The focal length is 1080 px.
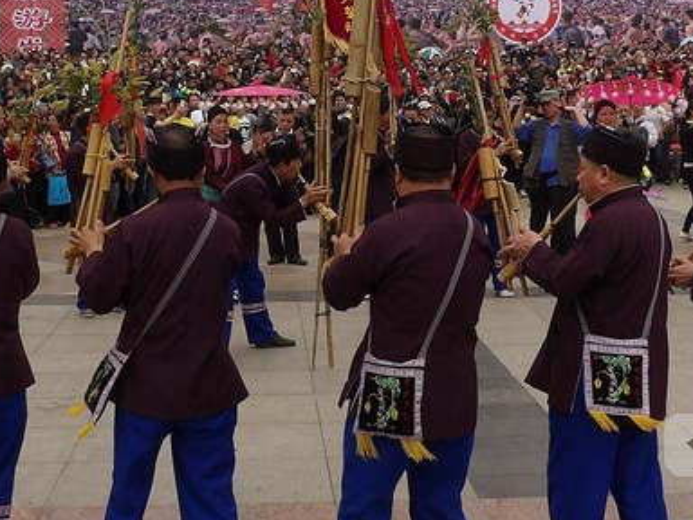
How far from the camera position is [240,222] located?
6.03 meters

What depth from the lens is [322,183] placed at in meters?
4.81

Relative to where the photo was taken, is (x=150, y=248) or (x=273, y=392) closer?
(x=150, y=248)

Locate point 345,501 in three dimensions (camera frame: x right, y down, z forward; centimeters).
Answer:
(0, 69, 317)

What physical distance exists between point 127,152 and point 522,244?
1994mm

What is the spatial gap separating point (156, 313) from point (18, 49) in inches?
724

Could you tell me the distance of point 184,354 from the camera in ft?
10.6

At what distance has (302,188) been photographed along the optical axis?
21.8 feet

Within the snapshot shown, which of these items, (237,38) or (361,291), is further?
(237,38)

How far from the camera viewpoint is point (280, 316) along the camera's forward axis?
796cm

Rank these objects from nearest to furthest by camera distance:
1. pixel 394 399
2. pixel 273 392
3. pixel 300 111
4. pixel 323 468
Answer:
1. pixel 394 399
2. pixel 323 468
3. pixel 273 392
4. pixel 300 111

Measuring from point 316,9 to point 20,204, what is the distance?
6.96 metres

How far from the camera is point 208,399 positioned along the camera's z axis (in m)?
3.25

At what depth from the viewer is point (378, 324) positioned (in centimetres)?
314

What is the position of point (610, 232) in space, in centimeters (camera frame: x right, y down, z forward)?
(80, -9, 327)

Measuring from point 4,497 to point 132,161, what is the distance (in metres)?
1.38

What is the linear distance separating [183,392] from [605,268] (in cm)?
132

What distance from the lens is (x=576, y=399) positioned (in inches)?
132

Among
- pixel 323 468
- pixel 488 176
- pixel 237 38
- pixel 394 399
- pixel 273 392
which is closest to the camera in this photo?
pixel 394 399

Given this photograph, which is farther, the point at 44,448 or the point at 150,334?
the point at 44,448

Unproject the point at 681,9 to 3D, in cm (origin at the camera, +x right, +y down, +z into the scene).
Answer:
(675, -505, 2156)

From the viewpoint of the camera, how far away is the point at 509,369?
6395 millimetres

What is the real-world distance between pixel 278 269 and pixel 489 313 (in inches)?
104
